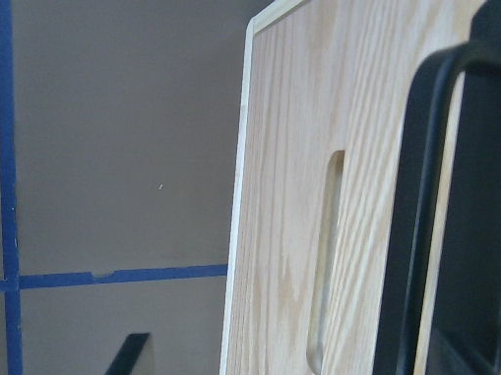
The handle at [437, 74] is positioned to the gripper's right.
